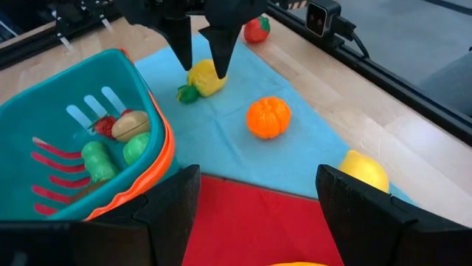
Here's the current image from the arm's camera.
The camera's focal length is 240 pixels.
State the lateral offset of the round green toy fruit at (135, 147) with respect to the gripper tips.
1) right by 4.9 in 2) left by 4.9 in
2
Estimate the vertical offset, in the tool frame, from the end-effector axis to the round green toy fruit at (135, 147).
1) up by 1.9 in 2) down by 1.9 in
2
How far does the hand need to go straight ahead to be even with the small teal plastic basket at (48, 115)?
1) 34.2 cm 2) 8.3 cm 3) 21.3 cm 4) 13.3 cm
3
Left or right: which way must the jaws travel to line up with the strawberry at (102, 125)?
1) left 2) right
1
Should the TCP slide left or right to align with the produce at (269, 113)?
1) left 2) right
2
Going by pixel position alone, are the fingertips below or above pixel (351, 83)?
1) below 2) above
1
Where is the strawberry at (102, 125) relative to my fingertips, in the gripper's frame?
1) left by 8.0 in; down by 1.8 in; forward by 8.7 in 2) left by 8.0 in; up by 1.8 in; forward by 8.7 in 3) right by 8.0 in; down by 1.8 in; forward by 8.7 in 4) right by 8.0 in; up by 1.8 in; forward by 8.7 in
1
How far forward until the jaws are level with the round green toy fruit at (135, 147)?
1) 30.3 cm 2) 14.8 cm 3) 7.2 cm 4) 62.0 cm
2
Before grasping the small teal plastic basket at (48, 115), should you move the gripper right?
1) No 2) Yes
1
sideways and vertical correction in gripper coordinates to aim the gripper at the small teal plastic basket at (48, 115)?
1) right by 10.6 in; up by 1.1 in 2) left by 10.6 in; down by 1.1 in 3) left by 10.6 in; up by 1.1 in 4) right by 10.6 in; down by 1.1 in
2
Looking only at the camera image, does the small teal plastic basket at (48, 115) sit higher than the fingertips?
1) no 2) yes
2
